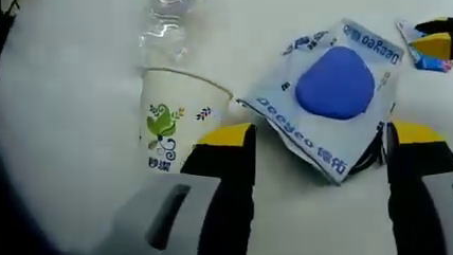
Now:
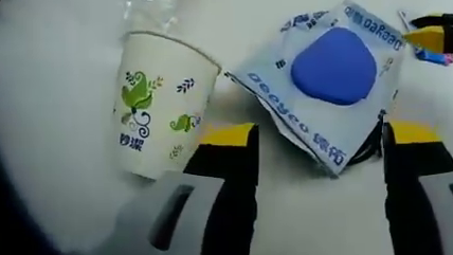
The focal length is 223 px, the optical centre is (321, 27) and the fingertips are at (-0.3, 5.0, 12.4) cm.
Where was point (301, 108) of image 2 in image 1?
[305, 125]
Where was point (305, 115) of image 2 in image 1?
[309, 131]
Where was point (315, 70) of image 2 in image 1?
[318, 89]
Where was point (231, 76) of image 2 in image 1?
[242, 102]
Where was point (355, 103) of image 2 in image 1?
[354, 117]
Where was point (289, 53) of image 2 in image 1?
[293, 75]
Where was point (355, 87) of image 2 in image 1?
[354, 102]
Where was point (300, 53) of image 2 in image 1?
[303, 74]
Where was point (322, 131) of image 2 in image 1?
[325, 145]
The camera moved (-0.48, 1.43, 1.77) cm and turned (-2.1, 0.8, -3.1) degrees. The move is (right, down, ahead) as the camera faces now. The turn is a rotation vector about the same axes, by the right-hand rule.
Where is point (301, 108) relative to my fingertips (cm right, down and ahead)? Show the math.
Match in image 1: (305, 125)
Lens distortion: small
With the camera's turn undone = (305, 125) rotated by (2.1, -0.8, 3.1) degrees = (297, 114)
Parallax in y = 114 - 108 = 6 px, too small to triangulate
Depth by eye ~ 16.0 cm
Right of the camera ~ -1.5 cm
Down from the camera ~ 6.1 cm
Offset = (right, down, depth) - fingertips = (-1.5, 6.1, 16.0) - (-0.3, 5.0, 12.4) = (-1.2, 1.1, 3.6) cm
Between the fingers? no
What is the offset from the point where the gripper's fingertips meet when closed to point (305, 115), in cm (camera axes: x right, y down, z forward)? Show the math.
Match in image 1: (309, 131)
Lens distortion: small
With the camera's turn undone = (309, 131) rotated by (2.1, -0.8, 3.1) degrees = (301, 120)
Parallax in y = 120 - 115 = 5 px, too small to triangulate
Depth by eye ~ 15.7 cm
Right of the camera ~ -1.2 cm
Down from the camera ~ 6.5 cm
Offset = (right, down, depth) - fingertips = (-1.2, 6.5, 15.7) - (-0.3, 5.0, 12.4) = (-0.9, 1.5, 3.3) cm
Between the fingers? no
